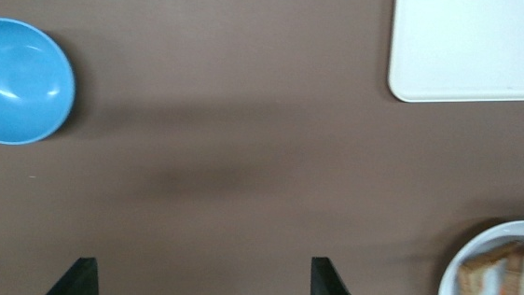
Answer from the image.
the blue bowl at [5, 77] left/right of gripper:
left
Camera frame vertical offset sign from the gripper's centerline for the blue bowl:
up
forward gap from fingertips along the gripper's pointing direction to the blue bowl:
26.3cm
